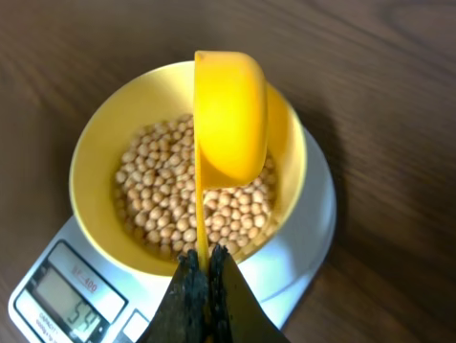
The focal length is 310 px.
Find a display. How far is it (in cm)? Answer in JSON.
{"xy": [63, 300], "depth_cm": 20.1}
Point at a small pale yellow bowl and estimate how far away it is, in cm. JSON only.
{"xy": [153, 100], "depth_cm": 18.7}
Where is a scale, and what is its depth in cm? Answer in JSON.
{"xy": [82, 303], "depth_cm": 19.7}
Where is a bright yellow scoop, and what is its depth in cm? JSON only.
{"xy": [229, 77], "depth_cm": 11.9}
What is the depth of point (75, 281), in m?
0.203
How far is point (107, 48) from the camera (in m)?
0.315
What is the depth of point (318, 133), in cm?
23.7
